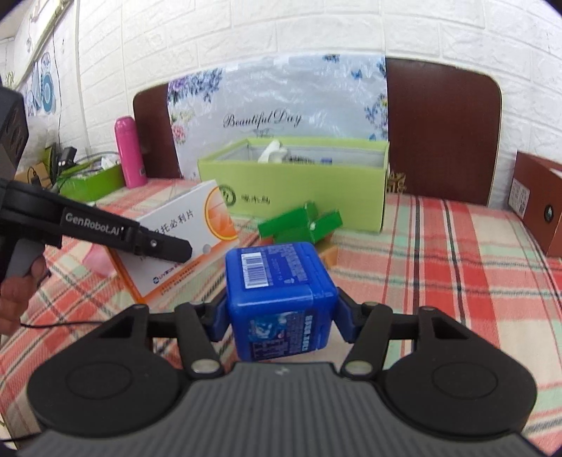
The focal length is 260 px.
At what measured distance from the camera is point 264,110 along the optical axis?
0.468 meters

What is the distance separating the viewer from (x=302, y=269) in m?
0.127

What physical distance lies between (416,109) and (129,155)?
0.671m

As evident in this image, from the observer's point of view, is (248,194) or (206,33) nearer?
(248,194)

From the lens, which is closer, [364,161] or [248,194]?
[248,194]

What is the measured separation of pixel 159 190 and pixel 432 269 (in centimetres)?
56.2

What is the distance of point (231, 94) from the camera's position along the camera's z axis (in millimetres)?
474

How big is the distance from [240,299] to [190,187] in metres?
0.504

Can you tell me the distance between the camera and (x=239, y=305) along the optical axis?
10.5 centimetres

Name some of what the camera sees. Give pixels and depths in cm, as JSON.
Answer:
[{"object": "green tray", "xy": [93, 181], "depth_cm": 54.7}, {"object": "pink bottle", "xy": [129, 153], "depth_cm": 58.9}, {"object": "blue cube-shaped container", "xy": [279, 295], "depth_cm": 11.0}]

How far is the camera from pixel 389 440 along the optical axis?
0.108 ft

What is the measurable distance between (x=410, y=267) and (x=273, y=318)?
0.722ft

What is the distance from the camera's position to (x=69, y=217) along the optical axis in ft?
0.314

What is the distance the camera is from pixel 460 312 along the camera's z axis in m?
0.201

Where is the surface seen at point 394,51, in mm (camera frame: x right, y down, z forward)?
(195, -306, 343)

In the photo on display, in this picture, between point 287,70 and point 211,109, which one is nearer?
point 287,70

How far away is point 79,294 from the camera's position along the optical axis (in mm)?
261

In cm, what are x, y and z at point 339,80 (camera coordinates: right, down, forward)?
(9.8, -25.4, 39.0)
